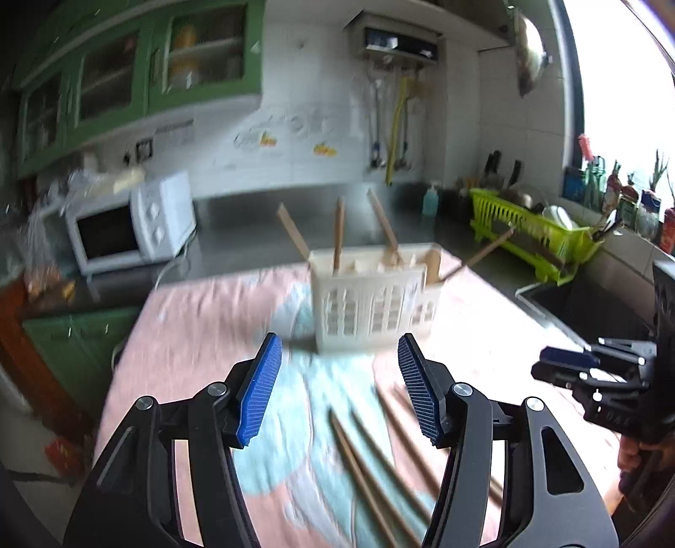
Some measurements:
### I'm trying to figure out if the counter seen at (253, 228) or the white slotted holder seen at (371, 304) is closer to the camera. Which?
white slotted holder

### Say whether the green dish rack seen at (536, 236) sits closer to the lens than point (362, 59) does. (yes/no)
Yes.

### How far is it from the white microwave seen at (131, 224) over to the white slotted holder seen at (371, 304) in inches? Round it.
29

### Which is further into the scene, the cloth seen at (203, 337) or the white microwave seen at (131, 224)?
white microwave

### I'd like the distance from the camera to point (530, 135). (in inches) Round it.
30

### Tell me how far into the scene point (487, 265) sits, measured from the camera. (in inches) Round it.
27

